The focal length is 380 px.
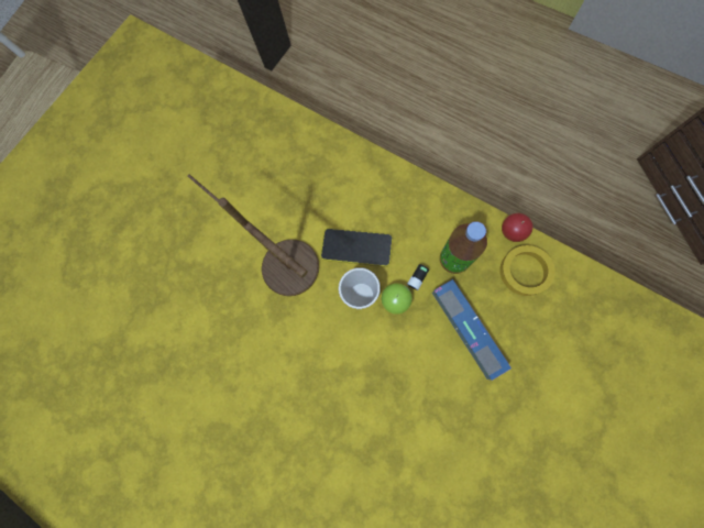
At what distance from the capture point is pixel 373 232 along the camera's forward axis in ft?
2.756

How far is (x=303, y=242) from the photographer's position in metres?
0.841

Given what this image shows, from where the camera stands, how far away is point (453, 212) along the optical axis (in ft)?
2.771

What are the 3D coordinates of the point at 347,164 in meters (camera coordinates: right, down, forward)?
(-0.012, -0.234, 0.892)

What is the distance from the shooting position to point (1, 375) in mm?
836

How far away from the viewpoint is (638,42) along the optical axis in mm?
1724

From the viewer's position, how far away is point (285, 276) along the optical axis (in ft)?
2.707

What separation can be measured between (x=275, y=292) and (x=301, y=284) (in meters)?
0.060

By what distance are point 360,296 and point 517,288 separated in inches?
12.69

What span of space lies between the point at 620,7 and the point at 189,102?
1854mm

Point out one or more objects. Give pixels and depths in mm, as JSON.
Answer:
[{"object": "phone", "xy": [356, 246], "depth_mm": 835}, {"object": "box", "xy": [471, 330], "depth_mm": 745}, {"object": "battery", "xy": [418, 276], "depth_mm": 791}, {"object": "bottle", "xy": [463, 248], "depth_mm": 670}]

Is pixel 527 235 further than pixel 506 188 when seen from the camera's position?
No

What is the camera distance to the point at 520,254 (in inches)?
31.91

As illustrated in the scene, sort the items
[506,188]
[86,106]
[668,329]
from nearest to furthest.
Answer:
[668,329] → [86,106] → [506,188]

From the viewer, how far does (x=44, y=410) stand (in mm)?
810

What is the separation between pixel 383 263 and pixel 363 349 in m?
0.187

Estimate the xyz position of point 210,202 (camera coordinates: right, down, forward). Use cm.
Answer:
(-33.4, -14.4, 89.6)

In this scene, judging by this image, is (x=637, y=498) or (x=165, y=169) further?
(x=165, y=169)
